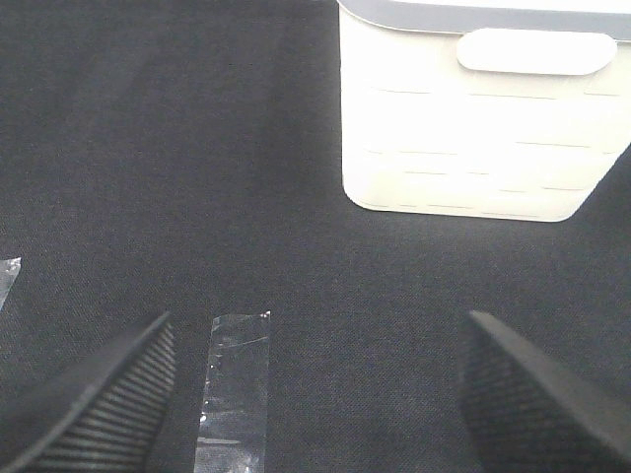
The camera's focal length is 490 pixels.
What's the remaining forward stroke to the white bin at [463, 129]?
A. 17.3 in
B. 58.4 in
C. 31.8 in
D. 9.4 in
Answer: D
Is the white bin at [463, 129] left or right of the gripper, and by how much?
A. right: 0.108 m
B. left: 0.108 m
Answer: A
